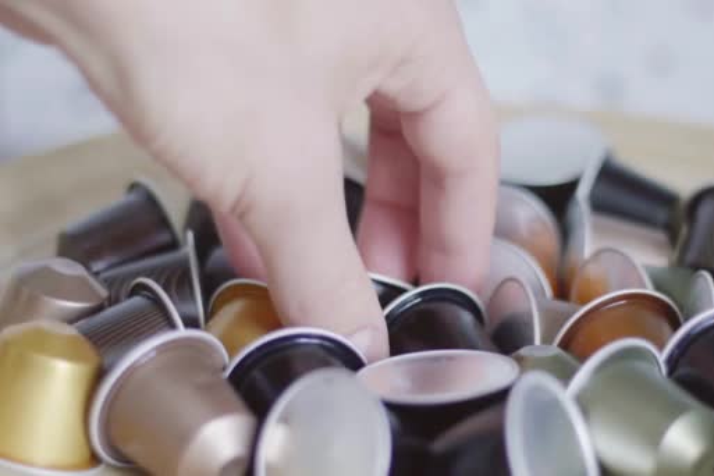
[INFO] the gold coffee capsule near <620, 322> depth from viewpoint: 44.2 cm.
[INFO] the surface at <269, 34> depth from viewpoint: 37.0 cm.
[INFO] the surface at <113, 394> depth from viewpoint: 40.7 cm.
